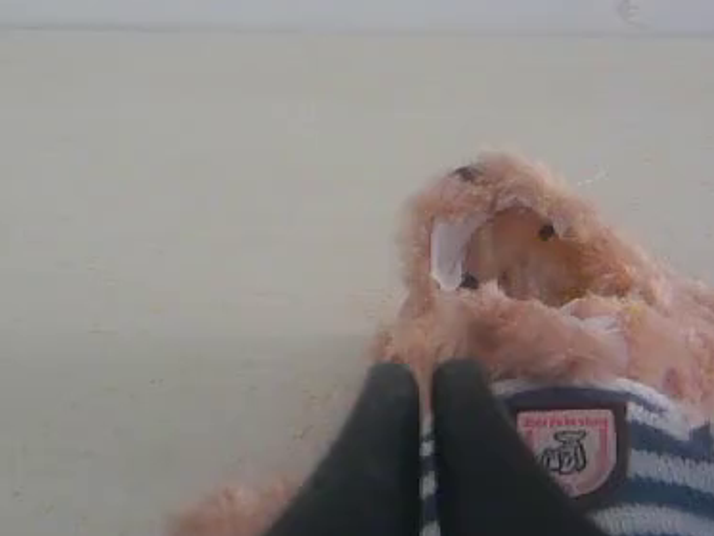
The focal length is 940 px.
What's the distance to the surface at (71, 33) from the camera position? Measure in metres. No need to be exact. Answer in a sentence.
The depth is 0.65m.
Does the surface at (200, 383) lie farther from the camera than the surface at (18, 240)? True or false?
False
Depth of the surface at (142, 314) from the viewer? Measure in metres. No need to be exact. Tell me briefly.
Roughly 0.42m from the viewpoint.
Which would the camera see as farther away: the surface at (259, 383) or the surface at (316, 31)? Answer in a sentence.
The surface at (316, 31) sits farther back.
What's the camera's distance to the surface at (33, 85)? Measure in metres. No need to be exact. Tell me briefly.
0.59m.
